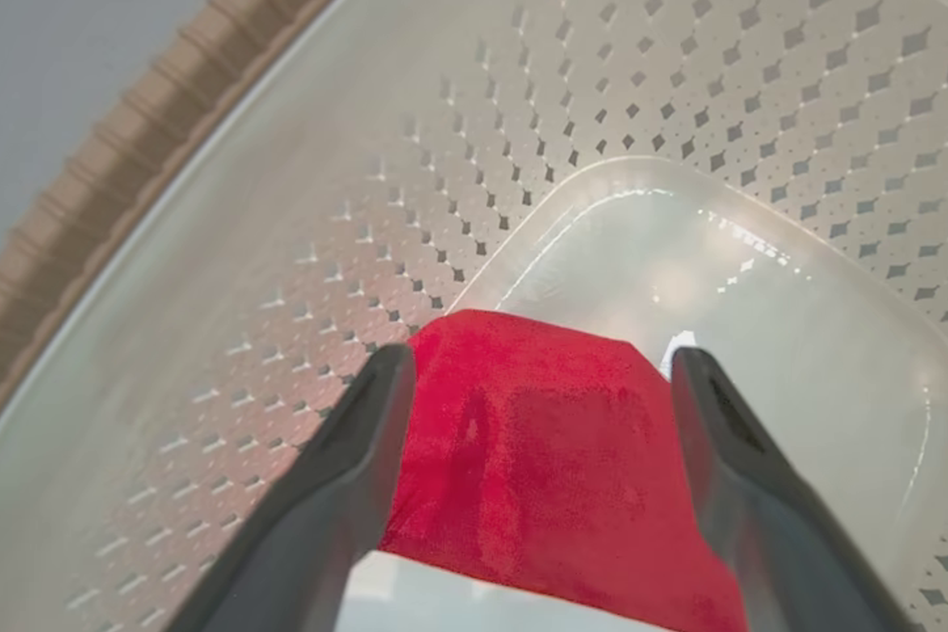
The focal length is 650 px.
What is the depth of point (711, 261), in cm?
25.0
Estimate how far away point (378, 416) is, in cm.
8.9
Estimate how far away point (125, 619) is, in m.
0.14
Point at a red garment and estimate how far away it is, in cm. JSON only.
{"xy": [543, 500], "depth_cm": 18.1}
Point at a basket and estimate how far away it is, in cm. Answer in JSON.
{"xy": [765, 119], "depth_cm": 20.2}
